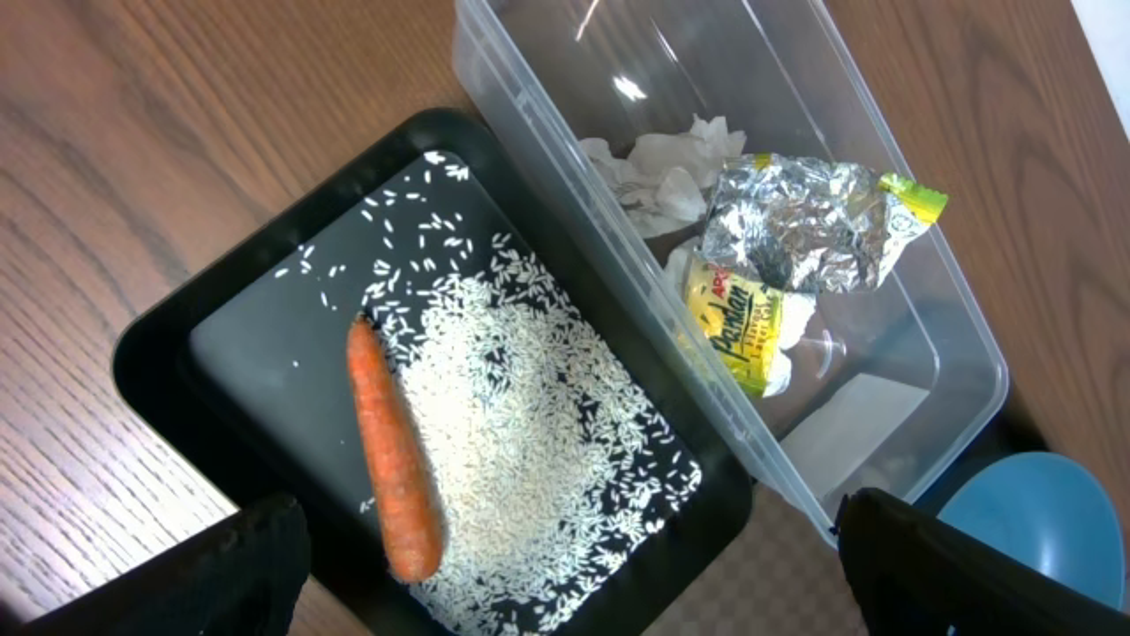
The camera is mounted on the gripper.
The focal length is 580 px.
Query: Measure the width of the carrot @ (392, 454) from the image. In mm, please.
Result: 26 millimeters.
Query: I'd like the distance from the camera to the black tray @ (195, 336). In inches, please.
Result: 10.4 inches.
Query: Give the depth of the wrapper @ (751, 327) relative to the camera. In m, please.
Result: 0.309 meters.
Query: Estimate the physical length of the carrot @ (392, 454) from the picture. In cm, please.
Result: 12.9 centimeters.
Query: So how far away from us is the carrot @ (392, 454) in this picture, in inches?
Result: 10.7 inches.
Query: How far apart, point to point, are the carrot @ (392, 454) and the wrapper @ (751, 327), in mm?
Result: 195 millimeters.
